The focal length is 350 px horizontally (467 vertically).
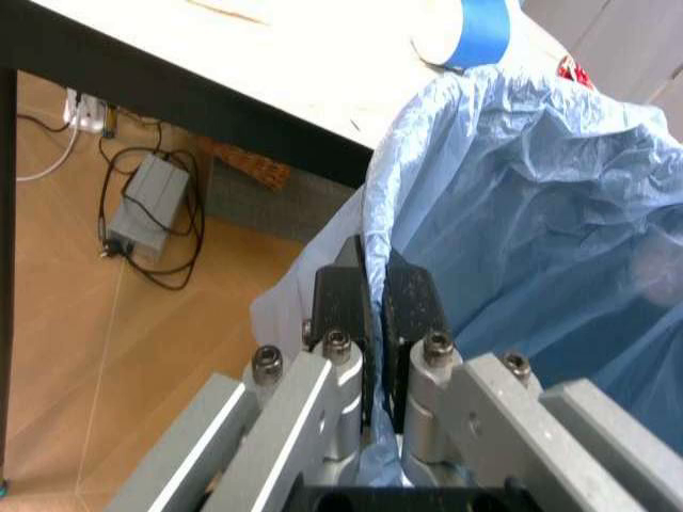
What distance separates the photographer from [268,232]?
1.218 metres

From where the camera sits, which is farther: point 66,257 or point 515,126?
point 66,257

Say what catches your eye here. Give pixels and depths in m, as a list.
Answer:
- power adapter (149,203): 1.008 m

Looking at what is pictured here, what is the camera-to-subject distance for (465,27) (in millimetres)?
376

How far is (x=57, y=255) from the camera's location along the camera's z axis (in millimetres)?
864

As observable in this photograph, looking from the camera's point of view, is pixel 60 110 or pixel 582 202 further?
pixel 60 110

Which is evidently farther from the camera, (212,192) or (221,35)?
(212,192)

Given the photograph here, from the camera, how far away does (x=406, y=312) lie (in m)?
0.100

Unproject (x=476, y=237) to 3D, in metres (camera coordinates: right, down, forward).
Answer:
(0.083, -0.010, 0.211)

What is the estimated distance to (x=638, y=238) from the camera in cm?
19.1

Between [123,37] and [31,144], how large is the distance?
1067 mm

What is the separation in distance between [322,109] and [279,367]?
20.0 centimetres

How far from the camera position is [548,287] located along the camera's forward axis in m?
0.217

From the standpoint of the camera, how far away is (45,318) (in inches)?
31.17

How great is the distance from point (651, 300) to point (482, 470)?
18.9 cm

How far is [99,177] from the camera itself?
1012 millimetres

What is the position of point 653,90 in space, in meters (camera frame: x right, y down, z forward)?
(1.224, -0.495, 1.339)
